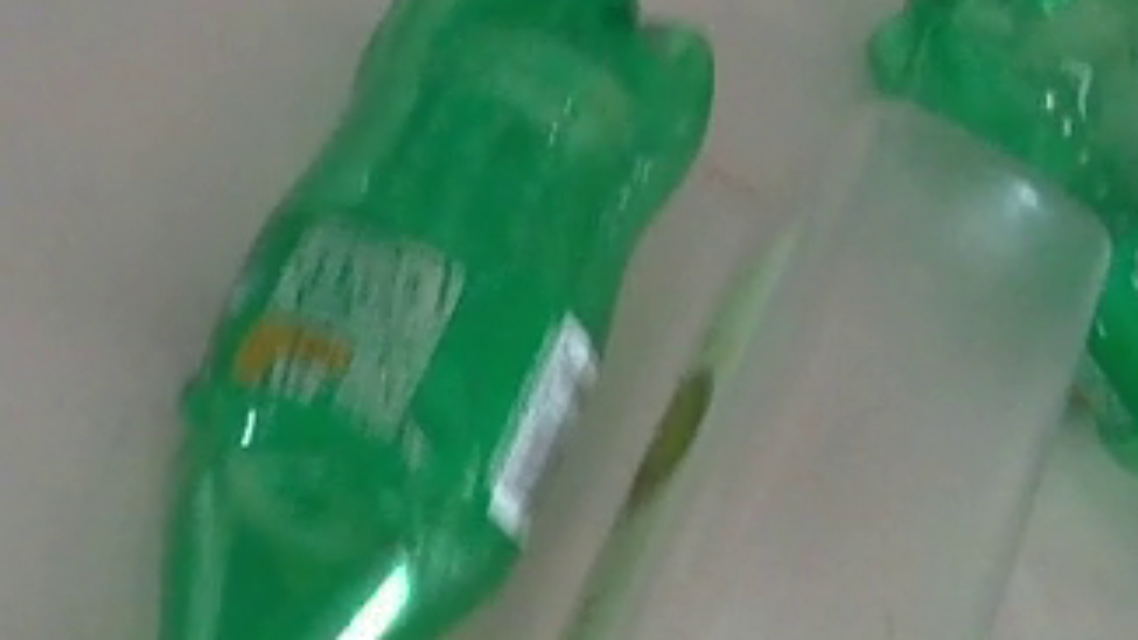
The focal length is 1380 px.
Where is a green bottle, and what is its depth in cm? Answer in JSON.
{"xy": [421, 330], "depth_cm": 19.6}
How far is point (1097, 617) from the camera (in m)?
0.284
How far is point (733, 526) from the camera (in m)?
0.211
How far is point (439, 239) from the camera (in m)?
0.202
